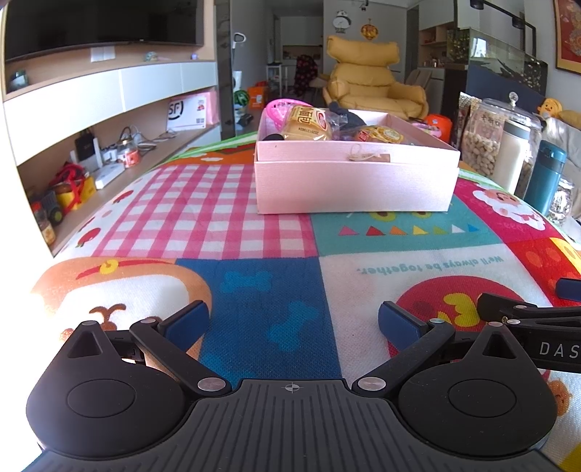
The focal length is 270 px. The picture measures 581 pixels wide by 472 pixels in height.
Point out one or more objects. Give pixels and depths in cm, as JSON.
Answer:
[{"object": "pink box", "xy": [354, 185], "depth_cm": 23.0}]

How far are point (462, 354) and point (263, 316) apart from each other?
0.354 ft

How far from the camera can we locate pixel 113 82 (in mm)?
767

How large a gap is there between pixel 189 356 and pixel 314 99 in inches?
163.59

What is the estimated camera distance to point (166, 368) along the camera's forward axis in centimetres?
6.5

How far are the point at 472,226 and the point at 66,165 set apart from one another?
1.282m

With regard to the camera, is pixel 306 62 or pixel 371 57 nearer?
pixel 371 57

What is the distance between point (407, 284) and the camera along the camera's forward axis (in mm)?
172

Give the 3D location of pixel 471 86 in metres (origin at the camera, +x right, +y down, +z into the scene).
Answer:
(1.378, -1.173, 1.503)

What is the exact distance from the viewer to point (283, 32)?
4623 mm

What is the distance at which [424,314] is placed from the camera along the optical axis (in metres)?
0.150

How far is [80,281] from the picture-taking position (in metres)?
0.163

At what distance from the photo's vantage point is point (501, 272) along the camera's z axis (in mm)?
176

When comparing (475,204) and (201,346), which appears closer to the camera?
(201,346)

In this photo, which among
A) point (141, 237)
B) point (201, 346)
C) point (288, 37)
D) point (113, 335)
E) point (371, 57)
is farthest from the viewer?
point (288, 37)

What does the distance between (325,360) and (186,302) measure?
9.1cm

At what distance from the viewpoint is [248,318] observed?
15.1 cm

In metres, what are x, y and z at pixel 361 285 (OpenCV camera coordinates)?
(0.046, 0.030, 0.172)
